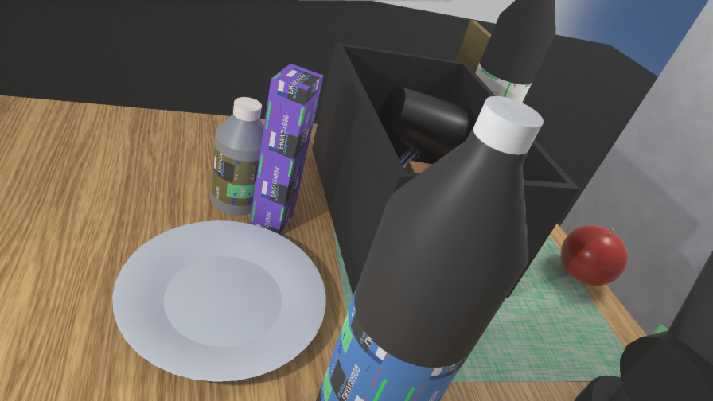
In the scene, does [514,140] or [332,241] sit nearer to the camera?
[514,140]

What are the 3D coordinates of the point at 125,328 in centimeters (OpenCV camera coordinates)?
(-20.1, 11.2, 42.4)

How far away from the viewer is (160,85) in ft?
8.65

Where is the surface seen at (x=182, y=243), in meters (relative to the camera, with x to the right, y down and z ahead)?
(-0.186, 0.046, 0.524)

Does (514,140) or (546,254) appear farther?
(546,254)

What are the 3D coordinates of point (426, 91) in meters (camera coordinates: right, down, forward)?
(0.103, -0.162, 0.726)

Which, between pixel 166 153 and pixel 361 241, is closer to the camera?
pixel 361 241

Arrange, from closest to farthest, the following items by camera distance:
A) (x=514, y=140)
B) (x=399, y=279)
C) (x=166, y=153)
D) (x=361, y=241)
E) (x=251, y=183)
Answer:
(x=514, y=140)
(x=399, y=279)
(x=361, y=241)
(x=251, y=183)
(x=166, y=153)

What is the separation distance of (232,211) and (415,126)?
0.25 metres

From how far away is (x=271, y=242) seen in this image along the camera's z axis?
0.55 metres

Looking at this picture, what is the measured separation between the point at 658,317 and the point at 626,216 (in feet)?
0.67

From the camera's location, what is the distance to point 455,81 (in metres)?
0.73

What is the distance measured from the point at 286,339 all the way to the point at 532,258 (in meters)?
0.29

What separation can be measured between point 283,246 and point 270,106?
159 mm

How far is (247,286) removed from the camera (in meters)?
0.51

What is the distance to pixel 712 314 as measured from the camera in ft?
1.22

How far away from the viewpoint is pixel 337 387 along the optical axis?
0.36m

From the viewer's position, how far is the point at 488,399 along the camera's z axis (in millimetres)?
478

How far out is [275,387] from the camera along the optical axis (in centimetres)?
43.4

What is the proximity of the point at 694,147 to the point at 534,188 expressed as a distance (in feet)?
1.93

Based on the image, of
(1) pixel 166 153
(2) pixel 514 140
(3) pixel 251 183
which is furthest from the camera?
(1) pixel 166 153

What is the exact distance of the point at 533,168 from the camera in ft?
1.82

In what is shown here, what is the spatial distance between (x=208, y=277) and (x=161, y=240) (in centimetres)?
6.3
